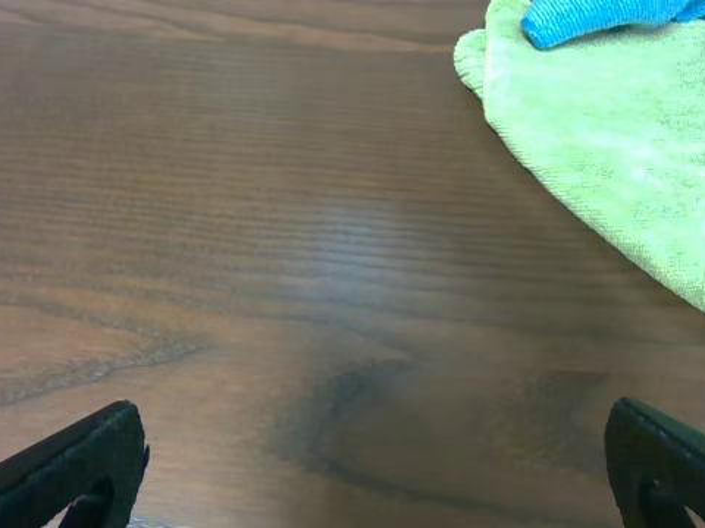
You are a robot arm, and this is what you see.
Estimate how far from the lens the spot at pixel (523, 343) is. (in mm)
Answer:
193
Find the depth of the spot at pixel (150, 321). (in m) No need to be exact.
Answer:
0.19
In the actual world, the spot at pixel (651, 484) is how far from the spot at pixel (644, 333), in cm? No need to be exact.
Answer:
14
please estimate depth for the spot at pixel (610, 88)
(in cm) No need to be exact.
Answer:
24
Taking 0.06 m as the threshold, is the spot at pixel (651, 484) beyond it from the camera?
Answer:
yes
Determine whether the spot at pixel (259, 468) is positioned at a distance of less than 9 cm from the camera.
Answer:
no
